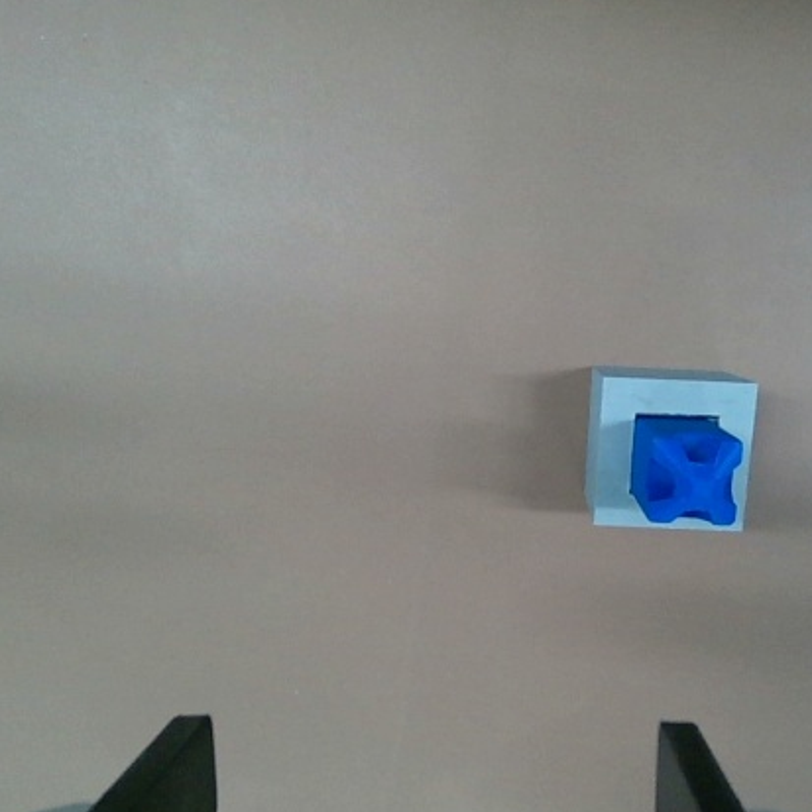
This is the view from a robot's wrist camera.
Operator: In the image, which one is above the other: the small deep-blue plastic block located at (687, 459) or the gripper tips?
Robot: The small deep-blue plastic block located at (687, 459)
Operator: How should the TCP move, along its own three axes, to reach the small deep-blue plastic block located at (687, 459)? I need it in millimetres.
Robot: Right by 112 mm / up by 20 mm / forward by 263 mm
